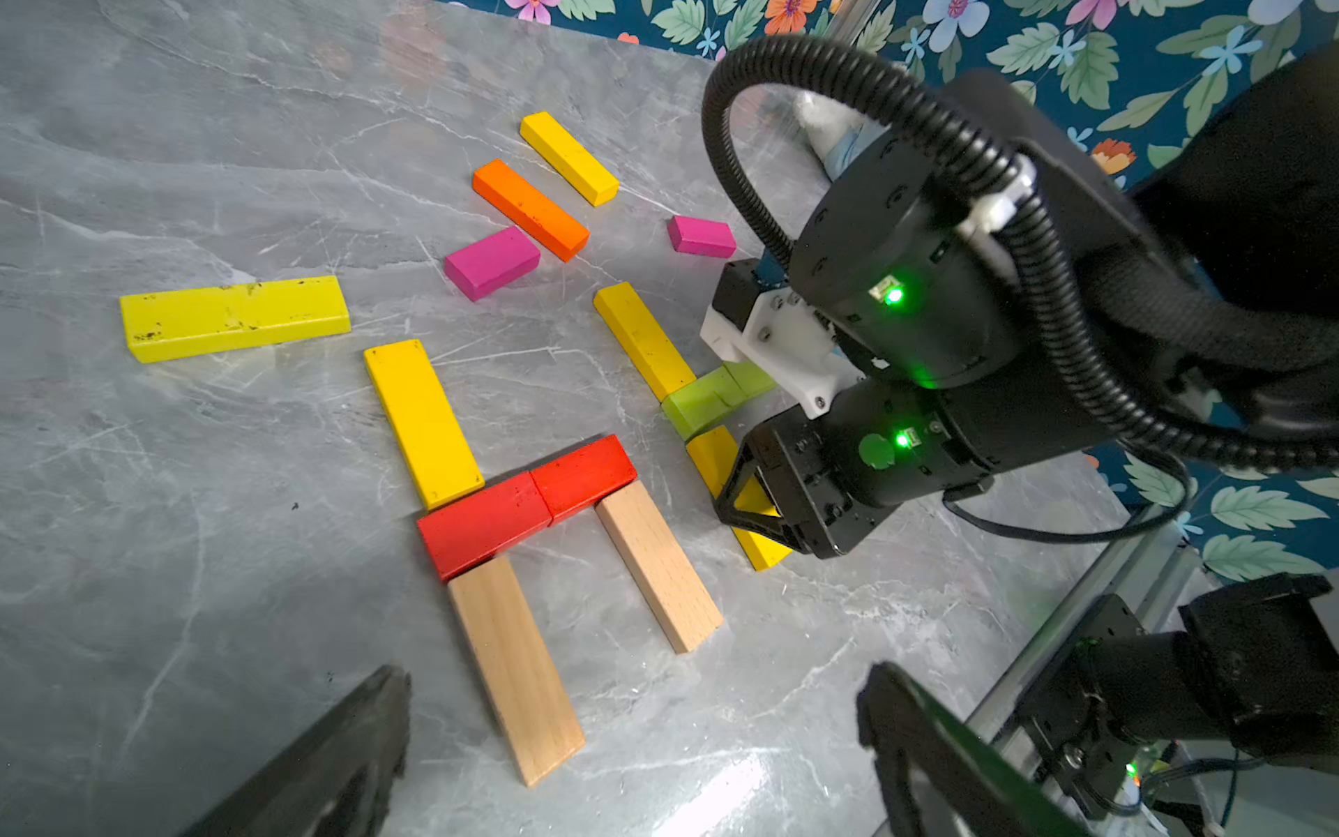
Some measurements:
Q1. the yellow bar located at (178, 323), width
Use centimetres. Answer in JSON.
A1. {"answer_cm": 3}

Q2. Work out how far the yellow bar located at (178, 323) is from the camera's viewpoint. Use centimetres. Answer in JSON.
A2. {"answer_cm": 22}

